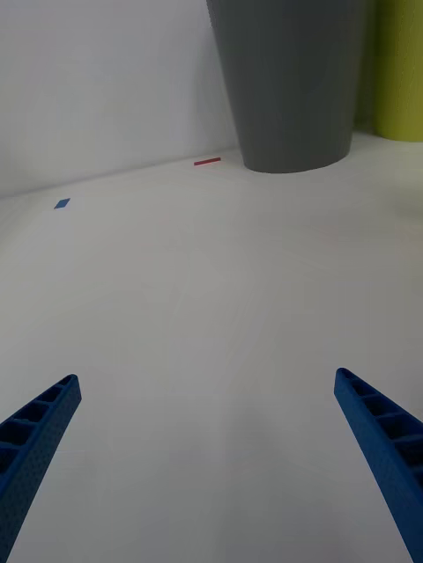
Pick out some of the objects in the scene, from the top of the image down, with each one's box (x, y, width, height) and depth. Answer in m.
gray cup: [207, 0, 159, 173]; 0.389 m
yellow-green cup: [375, 0, 48, 142]; 0.460 m
blue tape piece: [55, 198, 15, 11]; 0.552 m

